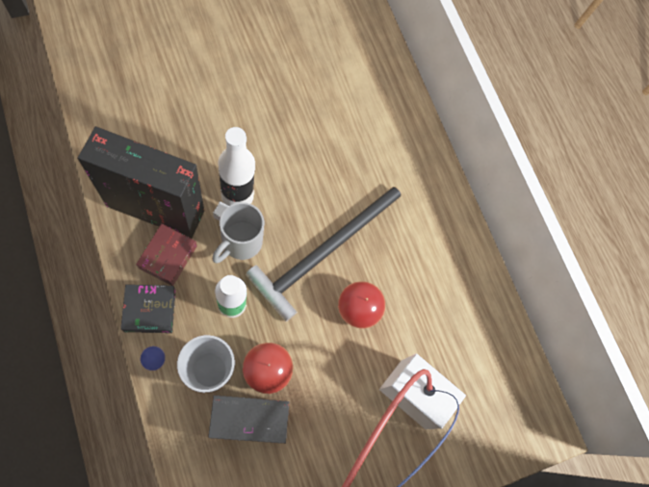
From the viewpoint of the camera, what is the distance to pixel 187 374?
926mm

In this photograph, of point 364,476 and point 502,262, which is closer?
point 364,476

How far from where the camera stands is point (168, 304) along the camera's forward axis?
0.991 metres

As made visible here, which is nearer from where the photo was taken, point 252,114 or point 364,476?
point 364,476

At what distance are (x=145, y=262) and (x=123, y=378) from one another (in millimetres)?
887

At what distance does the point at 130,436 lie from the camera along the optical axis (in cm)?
171.2

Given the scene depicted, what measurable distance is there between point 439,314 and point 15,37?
1835 mm

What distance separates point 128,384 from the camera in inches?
69.08

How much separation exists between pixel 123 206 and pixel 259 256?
0.252m

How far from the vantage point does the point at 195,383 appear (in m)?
0.948

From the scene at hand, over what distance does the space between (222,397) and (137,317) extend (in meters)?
0.205

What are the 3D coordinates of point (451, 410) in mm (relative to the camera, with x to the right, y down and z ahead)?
(201, 265, 935)

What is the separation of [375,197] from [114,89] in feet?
1.795

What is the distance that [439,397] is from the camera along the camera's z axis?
93.9cm

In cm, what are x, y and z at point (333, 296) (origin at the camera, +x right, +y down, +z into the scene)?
(1.6, 9.7, 106.5)

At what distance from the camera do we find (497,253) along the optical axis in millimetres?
1134

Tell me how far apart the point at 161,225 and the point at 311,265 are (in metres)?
0.274

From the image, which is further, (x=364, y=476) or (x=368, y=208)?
(x=368, y=208)

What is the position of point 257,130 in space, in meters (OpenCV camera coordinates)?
(-0.131, -0.221, 1.148)

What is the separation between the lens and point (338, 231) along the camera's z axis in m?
1.083

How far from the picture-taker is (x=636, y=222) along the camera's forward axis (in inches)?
84.72
